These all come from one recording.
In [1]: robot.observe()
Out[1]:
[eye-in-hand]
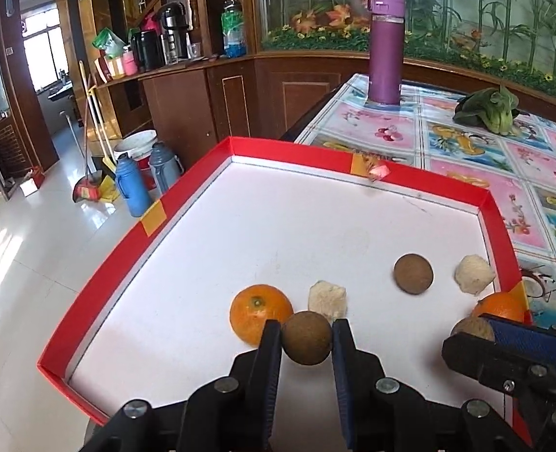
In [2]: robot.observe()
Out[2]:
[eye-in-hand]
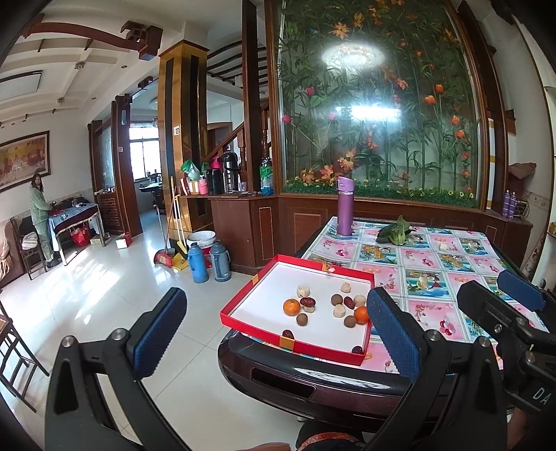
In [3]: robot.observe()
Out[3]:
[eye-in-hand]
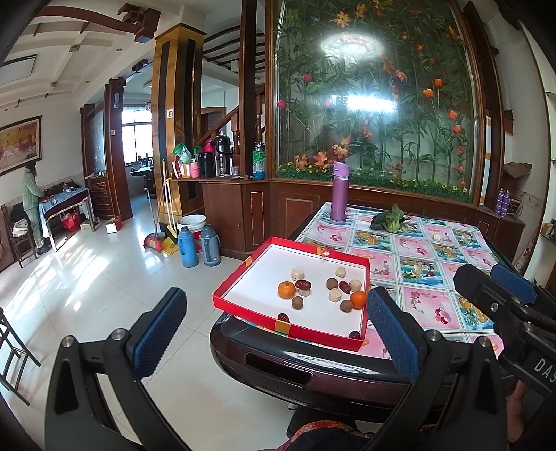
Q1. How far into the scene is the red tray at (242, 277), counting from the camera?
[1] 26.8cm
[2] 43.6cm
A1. 2

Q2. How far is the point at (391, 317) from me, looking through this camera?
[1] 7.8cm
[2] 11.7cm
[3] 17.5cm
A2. 1

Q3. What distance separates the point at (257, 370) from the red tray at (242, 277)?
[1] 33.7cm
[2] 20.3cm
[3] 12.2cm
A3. 2

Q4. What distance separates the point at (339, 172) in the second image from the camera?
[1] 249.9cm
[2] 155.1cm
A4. 2

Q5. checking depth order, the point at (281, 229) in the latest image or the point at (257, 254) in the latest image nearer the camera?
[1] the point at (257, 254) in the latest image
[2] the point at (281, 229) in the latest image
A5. 1

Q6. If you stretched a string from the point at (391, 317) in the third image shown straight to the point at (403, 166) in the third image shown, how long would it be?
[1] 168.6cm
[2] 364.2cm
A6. 1

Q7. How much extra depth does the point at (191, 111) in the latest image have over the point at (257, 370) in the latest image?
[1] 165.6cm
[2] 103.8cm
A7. 1

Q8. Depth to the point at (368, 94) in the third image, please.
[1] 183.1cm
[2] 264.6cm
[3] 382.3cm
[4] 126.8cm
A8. 4

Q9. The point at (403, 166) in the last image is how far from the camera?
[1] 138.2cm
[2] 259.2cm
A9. 1

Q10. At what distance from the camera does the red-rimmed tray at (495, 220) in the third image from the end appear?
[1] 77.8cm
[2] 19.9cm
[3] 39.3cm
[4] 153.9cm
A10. 2

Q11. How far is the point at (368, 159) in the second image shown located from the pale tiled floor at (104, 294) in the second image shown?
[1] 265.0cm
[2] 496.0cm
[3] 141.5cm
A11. 1

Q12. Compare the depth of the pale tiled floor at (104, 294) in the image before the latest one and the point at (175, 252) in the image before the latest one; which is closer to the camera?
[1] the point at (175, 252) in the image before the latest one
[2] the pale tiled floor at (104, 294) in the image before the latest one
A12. 2

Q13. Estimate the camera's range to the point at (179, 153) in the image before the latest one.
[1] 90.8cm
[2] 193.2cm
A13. 2

